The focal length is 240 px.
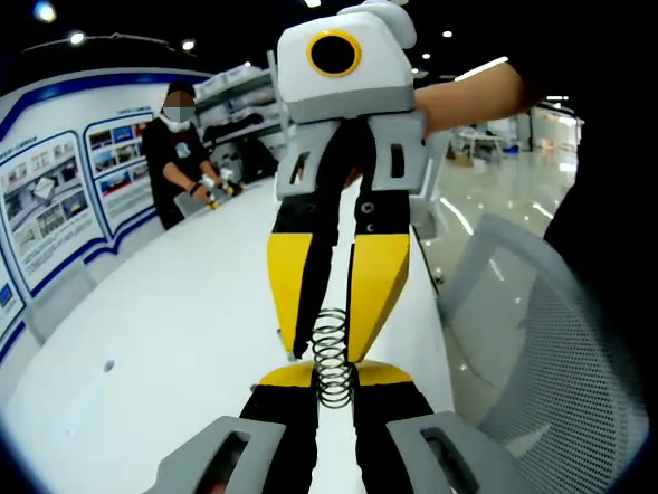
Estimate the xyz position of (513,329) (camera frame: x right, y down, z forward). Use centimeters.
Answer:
(22.0, 9.7, 20.7)

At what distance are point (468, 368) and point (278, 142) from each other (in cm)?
290.0

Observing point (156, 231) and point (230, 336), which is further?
point (156, 231)

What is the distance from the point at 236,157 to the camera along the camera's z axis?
2.460m

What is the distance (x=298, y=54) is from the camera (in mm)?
93

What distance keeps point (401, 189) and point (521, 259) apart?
233 millimetres

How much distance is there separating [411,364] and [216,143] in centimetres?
265.9

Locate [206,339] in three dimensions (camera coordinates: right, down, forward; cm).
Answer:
(-21.4, 16.0, 35.1)

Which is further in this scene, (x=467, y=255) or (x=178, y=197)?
(x=178, y=197)

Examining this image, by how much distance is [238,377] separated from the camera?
0.278m

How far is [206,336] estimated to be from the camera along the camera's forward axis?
0.356 m

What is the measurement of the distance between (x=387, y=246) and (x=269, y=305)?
0.372m

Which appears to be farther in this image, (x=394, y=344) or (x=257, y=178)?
(x=257, y=178)

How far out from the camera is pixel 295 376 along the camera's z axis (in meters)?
0.086

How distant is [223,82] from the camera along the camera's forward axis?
193.3 centimetres

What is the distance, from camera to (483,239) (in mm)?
276

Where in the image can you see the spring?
(332, 358)

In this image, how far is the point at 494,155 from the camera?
375.9cm
